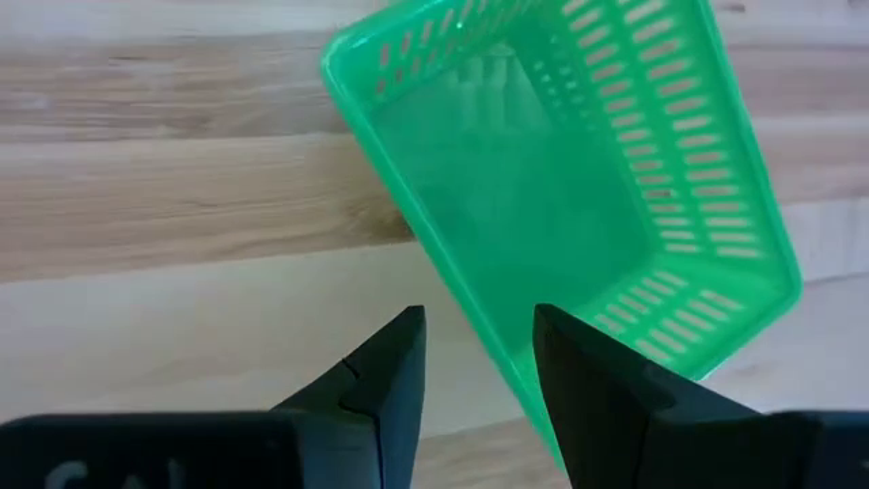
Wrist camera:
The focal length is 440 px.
Say whether the green basket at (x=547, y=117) is left of the gripper. (yes/no)
no
Compute the distance along the gripper's forward axis from the finger tips to the green basket.
approx. 0.095 metres
vertical gripper-frame offset to the green basket?
0.044 metres up
